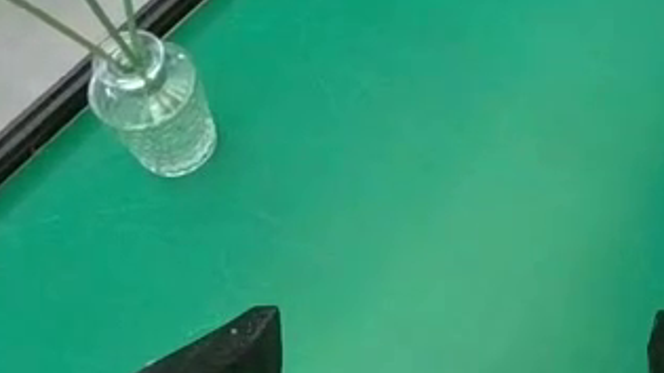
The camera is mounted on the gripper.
### Estimate the camera's range to pixel [152, 213].
50.7 cm.

### i need the depth for pixel [28, 36]
174.6 cm.

### distance camera pixel [176, 121]
46.3 cm.

### How far are pixel [157, 173] and pixel [176, 121] from each other?
6.9 cm.

### how far away is pixel [28, 36] from pixel [152, 213]
143.3 cm.

### i need the depth for pixel [230, 36]
57.9 cm.

### How much distance separates the camera from pixel [157, 173]?
51.6 cm.

### What's the depth of pixel [258, 81] in this frame?
55.5 cm.

